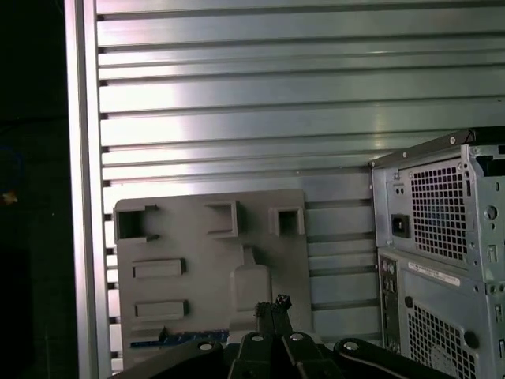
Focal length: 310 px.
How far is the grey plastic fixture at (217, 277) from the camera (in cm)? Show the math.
Actual span ≈ 21.9 cm
Opposite edges: (118, 284), (309, 271)
Apparent span = √((309 - 118)² + (284 - 271)²) = 191 px
Depth = focal length · actual span / apparent span = 310 · 21.9 / 191 = 35.5 cm
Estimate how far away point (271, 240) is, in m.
0.361
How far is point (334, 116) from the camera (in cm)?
37.3
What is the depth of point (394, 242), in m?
0.345
